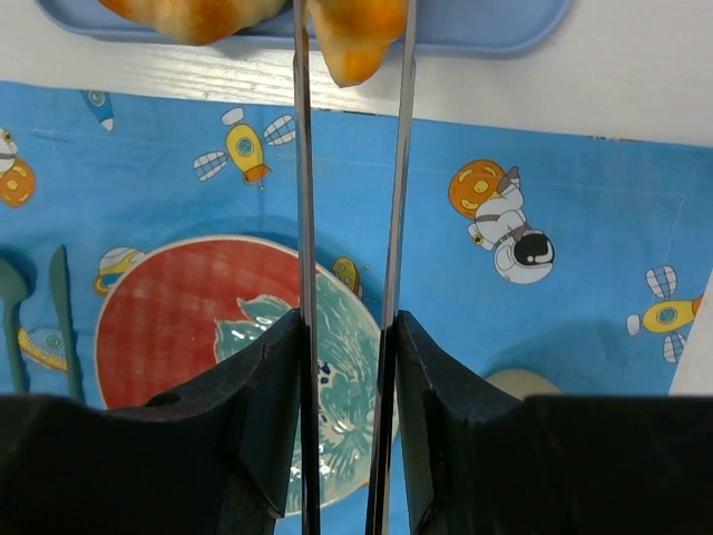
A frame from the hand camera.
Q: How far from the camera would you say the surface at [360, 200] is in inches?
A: 10.8
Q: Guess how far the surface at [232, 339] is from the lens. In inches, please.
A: 12.0
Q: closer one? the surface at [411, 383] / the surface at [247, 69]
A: surface at [411, 383]
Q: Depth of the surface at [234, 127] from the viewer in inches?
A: 10.6
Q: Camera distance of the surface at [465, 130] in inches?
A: 10.1
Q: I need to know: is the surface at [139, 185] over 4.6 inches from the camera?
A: yes
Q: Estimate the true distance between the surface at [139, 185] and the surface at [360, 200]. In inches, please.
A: 5.8
